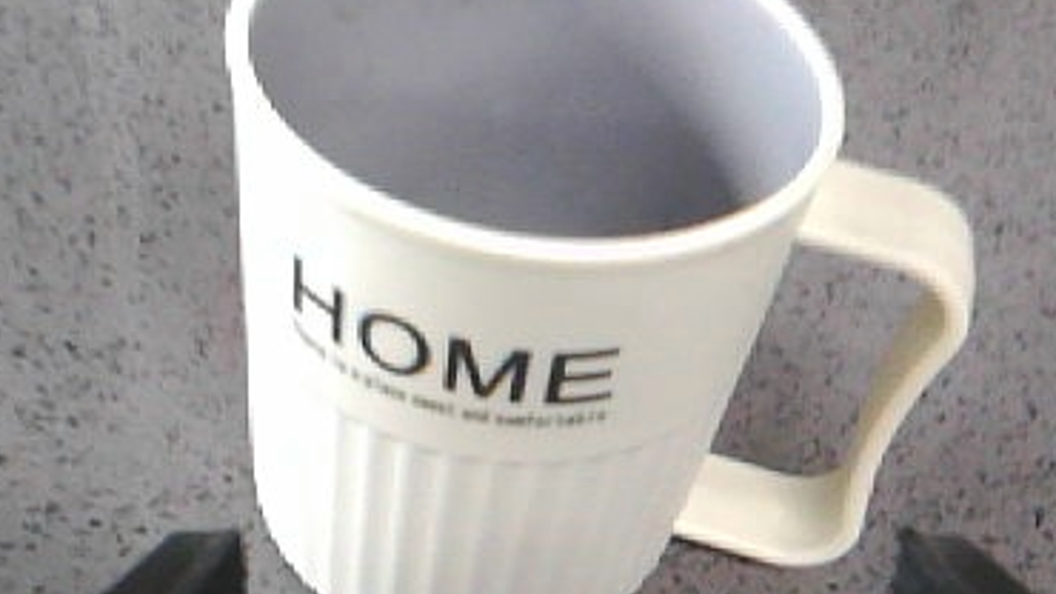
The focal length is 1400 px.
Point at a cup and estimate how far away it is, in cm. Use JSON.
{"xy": [520, 301], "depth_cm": 16.7}
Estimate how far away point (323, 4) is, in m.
0.208
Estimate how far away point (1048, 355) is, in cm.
30.4
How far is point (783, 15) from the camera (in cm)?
20.5
